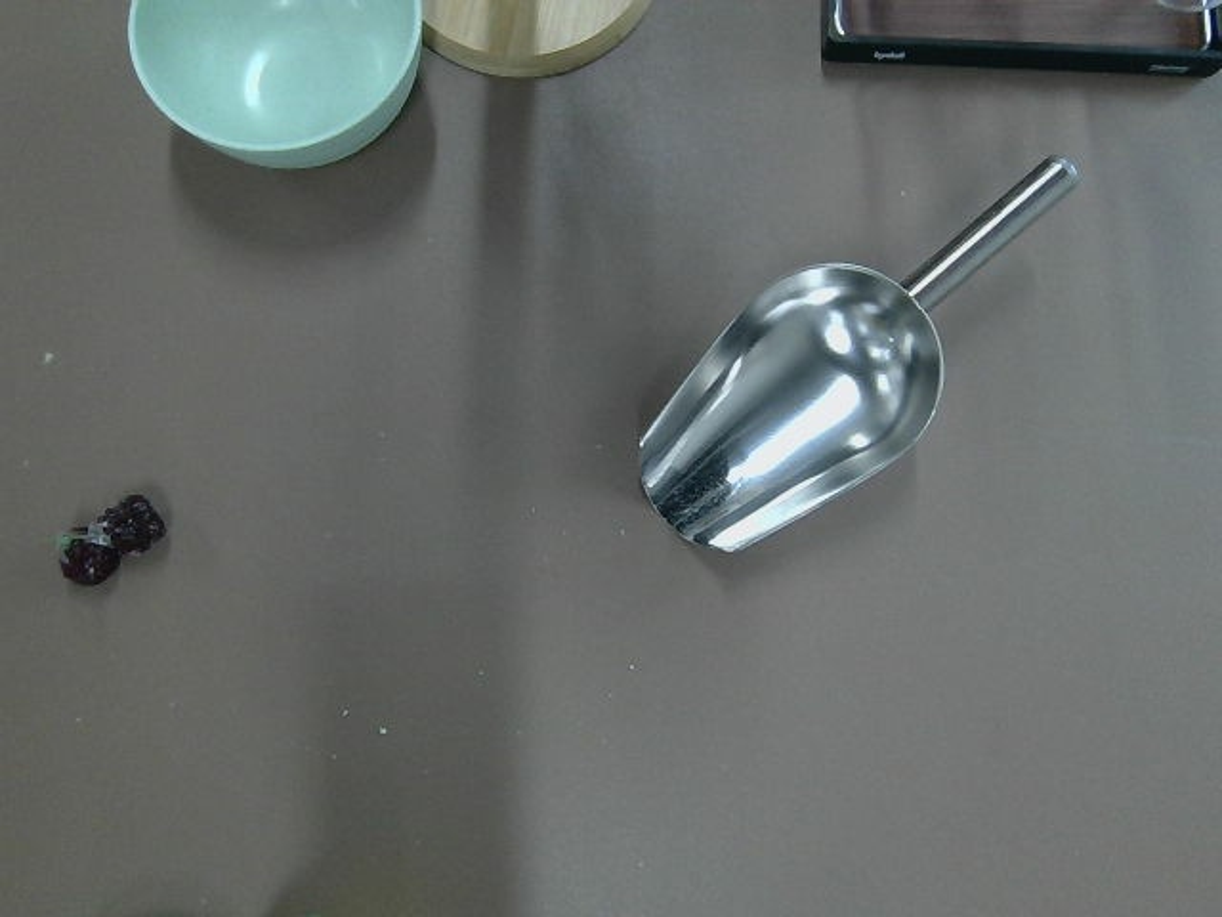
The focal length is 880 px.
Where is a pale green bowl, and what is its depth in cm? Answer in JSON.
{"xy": [287, 85], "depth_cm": 45.2}
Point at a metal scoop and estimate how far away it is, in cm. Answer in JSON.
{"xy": [816, 390], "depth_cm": 41.1}
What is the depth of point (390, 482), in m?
0.426
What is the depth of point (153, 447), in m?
0.427
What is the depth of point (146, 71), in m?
0.401
